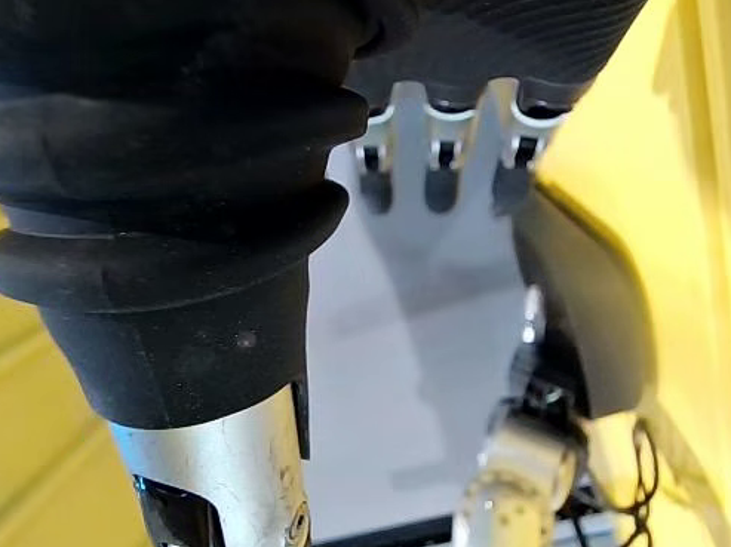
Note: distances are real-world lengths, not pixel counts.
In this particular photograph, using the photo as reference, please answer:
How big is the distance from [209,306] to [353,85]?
2.35 inches

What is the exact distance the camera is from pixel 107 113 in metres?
0.049

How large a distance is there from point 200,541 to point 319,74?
0.084m

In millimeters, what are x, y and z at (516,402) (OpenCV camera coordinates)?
(145, 124, 424)

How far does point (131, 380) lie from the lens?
71 mm

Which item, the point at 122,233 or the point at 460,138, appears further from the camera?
the point at 460,138

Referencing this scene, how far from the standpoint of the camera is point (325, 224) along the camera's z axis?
0.228 feet

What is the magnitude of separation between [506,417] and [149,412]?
0.397 m

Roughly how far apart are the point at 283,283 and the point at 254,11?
38mm

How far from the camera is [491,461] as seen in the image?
15.55 inches

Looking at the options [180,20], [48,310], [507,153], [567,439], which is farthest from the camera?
[567,439]

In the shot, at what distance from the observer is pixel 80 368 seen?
7.2 cm

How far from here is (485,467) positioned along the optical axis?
0.395 meters

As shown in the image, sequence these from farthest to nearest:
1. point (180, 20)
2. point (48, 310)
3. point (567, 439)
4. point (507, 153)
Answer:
1. point (567, 439)
2. point (507, 153)
3. point (48, 310)
4. point (180, 20)

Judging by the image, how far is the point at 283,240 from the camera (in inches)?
2.55

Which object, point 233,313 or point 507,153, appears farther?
point 507,153

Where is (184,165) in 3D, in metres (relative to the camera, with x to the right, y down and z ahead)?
(-0.021, -0.013, 0.053)

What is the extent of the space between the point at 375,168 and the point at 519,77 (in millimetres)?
80

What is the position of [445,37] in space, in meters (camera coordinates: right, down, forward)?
(0.015, -0.043, 0.081)

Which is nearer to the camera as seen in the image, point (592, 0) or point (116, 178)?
point (116, 178)

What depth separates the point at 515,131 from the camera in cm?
14.2

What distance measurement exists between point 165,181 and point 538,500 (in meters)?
0.406

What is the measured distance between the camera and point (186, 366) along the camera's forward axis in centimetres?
7.1
